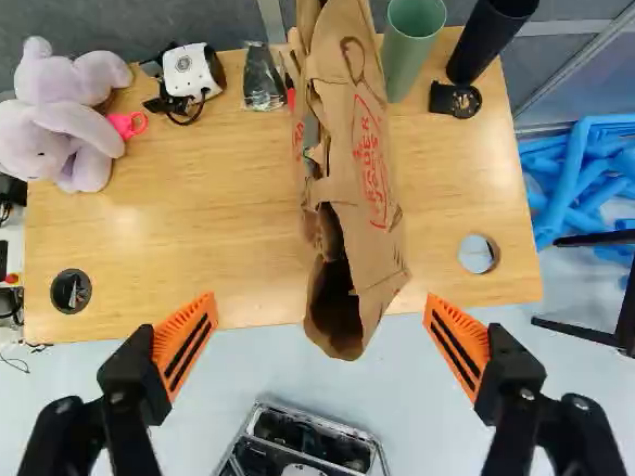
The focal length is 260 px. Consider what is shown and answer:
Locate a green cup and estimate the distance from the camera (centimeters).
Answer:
(409, 40), 38.7 centimeters

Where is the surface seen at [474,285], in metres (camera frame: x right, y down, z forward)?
(0.306, 0.093, 0.493)

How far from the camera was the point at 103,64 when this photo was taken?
1.731ft

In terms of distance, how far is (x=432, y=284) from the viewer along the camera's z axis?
498 millimetres

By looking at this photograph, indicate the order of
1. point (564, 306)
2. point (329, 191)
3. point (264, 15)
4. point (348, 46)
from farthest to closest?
point (564, 306) → point (264, 15) → point (348, 46) → point (329, 191)

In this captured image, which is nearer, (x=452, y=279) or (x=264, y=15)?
(x=452, y=279)

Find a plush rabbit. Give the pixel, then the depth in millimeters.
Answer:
(59, 118), 427 millimeters

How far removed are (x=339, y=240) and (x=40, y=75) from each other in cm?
61.3

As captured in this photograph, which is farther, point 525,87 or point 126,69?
point 525,87

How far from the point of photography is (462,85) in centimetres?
53.7

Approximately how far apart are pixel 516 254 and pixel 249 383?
45.69 inches

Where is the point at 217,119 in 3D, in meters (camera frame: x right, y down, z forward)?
(-0.215, -0.255, 0.570)

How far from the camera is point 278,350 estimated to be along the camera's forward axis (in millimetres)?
1186

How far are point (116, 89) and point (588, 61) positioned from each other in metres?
1.29

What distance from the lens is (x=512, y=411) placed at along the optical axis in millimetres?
95

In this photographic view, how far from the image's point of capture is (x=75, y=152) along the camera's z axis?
0.52m

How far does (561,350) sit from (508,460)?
149.6cm

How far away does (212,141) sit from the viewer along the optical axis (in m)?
0.56

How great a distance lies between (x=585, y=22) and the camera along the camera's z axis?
59.9 centimetres

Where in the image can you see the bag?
(363, 167)

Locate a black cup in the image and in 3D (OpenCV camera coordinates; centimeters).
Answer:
[492,27], at (27.8, -33.5, 40.3)
